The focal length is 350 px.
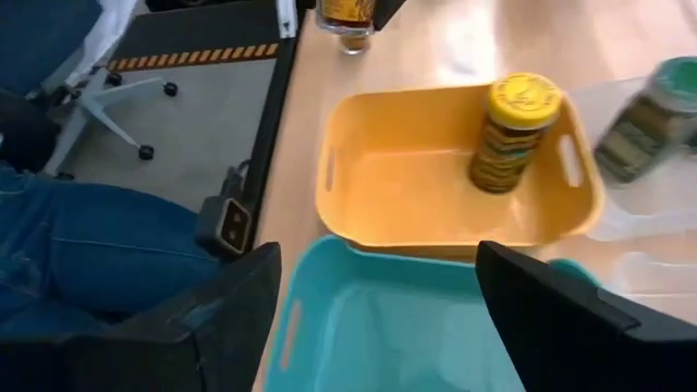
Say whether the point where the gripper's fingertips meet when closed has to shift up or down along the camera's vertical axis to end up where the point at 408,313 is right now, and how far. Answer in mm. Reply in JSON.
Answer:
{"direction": "down", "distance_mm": 83}

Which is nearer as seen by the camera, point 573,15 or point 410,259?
point 410,259

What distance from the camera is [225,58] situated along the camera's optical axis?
73.80 inches

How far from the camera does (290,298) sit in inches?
10.27

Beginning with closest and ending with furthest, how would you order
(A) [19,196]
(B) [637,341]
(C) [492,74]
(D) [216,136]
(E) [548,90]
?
(B) [637,341] < (E) [548,90] < (C) [492,74] < (A) [19,196] < (D) [216,136]

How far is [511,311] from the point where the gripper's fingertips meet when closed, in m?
0.039

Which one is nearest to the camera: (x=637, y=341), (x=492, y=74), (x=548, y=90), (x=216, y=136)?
(x=637, y=341)

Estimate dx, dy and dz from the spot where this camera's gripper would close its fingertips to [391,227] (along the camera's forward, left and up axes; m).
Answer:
(0.238, -0.033, -0.012)

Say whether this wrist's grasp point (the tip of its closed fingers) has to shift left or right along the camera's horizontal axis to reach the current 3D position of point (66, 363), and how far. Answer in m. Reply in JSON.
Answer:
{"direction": "left", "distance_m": 0.038}

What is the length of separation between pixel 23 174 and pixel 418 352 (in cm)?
73.6

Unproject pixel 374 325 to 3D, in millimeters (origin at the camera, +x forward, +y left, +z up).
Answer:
(307, -23, -112)

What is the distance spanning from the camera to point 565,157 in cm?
28.8

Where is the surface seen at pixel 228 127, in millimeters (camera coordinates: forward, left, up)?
(1605, 541, 311)

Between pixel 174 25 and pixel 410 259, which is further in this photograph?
pixel 174 25

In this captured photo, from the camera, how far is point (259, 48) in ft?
6.099

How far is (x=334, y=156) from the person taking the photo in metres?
0.338

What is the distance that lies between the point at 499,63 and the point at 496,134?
0.204 meters

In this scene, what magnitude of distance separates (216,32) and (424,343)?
2186 mm

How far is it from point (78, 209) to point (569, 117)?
0.732m

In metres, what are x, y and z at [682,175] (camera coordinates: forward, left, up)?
(0.323, -0.309, 0.019)

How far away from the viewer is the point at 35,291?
0.561 metres

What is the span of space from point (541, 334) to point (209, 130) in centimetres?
171.5

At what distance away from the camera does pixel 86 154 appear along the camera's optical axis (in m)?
1.690

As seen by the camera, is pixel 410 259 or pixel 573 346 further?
pixel 410 259

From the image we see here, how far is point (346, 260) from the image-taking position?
301 mm

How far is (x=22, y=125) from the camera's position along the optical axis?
27.11 inches

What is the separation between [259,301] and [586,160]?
10.87 inches
